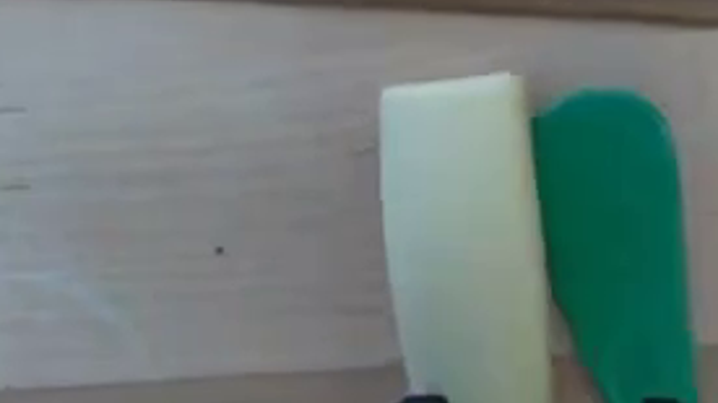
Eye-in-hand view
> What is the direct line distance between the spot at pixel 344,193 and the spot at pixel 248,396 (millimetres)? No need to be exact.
32
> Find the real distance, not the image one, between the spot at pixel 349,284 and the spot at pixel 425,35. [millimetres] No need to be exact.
34
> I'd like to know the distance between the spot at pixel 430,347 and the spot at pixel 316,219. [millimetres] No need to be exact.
23
